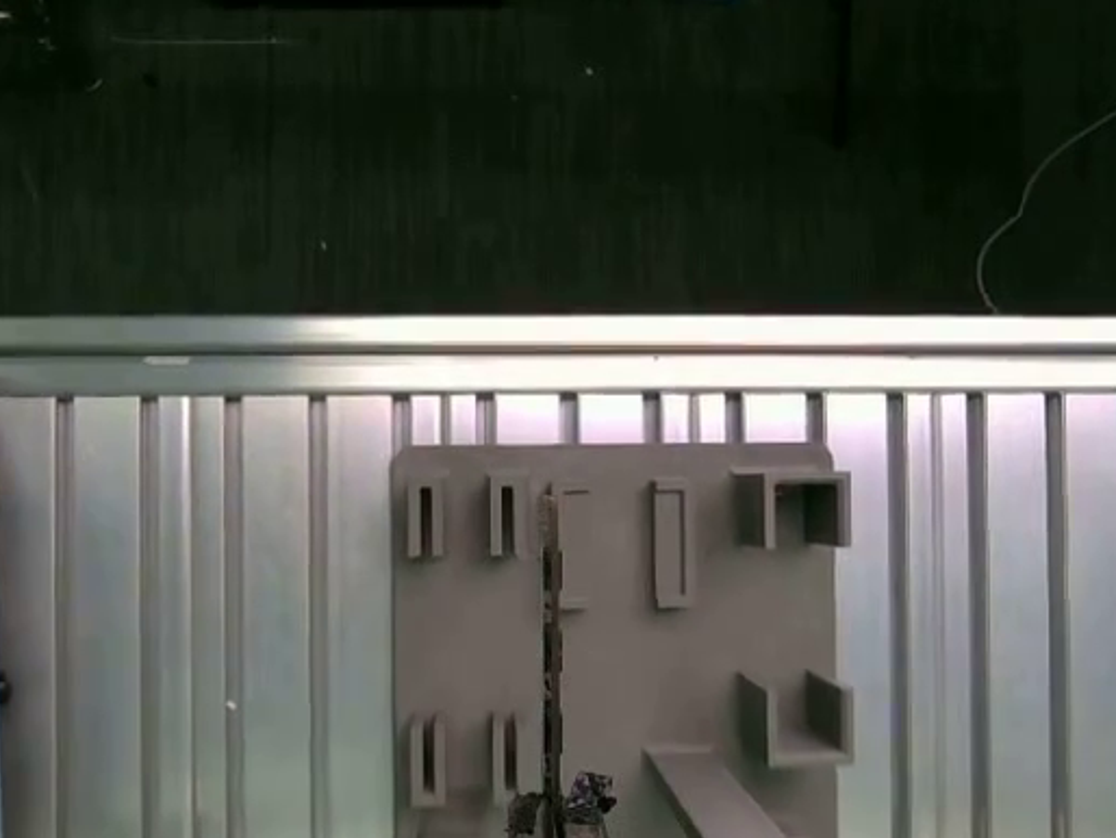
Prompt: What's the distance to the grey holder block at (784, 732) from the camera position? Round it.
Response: 39 centimetres.

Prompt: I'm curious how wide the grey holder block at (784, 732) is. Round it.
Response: 5 centimetres.

